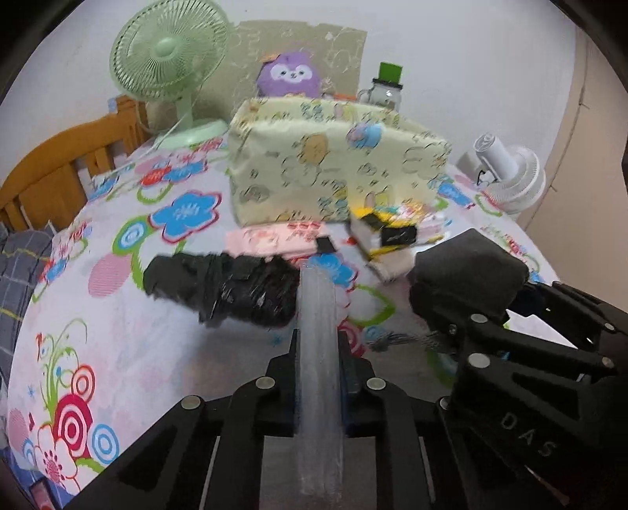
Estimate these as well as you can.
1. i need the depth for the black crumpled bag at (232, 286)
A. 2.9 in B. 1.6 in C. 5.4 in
C.
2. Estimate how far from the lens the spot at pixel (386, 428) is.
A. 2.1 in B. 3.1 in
A.
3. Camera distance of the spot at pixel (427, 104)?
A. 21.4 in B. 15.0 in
A.
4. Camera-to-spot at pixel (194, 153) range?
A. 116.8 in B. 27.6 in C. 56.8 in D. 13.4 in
D.
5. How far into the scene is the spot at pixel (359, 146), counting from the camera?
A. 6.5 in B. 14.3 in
A.
